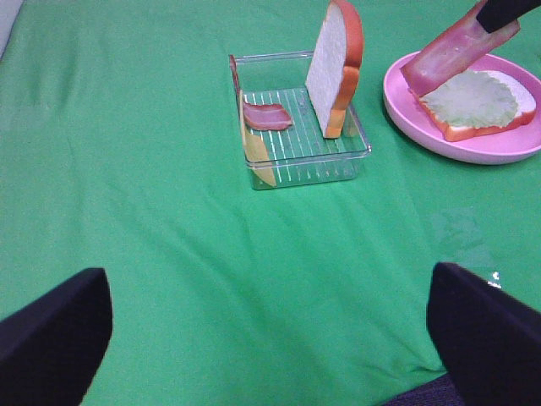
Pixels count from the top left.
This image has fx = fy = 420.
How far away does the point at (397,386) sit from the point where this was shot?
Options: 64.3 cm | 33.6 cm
33.6 cm
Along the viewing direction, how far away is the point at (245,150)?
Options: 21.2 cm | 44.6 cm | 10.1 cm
44.6 cm
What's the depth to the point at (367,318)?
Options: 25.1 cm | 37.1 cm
37.1 cm
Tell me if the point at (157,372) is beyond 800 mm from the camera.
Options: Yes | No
No
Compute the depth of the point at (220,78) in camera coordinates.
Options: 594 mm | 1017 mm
594 mm
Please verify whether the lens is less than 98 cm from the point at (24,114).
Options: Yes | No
Yes
